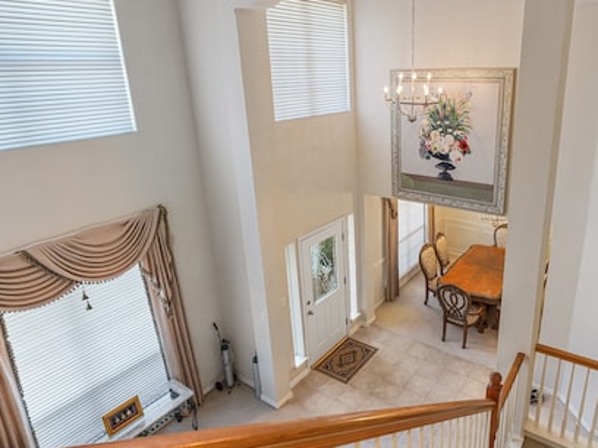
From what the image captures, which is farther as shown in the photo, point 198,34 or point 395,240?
point 395,240

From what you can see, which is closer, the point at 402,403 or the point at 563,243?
the point at 563,243

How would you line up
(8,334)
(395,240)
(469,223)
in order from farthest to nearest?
(469,223) → (395,240) → (8,334)

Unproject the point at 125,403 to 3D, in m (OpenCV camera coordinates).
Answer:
(-1.61, 1.70, 4.43)

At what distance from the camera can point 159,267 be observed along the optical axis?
178 inches

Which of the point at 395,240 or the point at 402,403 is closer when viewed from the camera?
the point at 402,403

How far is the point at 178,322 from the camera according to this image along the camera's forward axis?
482 cm

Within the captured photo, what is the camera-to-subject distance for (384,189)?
5614 millimetres

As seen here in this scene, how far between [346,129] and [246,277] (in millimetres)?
2336

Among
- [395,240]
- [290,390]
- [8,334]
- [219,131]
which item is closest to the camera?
[8,334]

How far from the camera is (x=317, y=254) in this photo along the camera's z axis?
5566mm

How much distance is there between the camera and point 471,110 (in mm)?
4448

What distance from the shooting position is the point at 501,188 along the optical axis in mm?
4424

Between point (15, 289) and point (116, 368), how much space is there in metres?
1.39

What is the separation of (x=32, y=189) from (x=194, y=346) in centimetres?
244

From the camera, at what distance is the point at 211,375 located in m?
5.41

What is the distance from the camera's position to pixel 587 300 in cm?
388

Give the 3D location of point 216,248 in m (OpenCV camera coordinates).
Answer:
(-0.91, 0.26, 5.02)

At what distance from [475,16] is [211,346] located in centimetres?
493

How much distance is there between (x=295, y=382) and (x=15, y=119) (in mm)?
4070

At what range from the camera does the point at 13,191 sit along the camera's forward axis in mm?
3516

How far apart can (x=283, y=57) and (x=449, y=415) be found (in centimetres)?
402

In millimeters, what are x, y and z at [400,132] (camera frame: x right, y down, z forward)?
(1335, -1194, 5148)
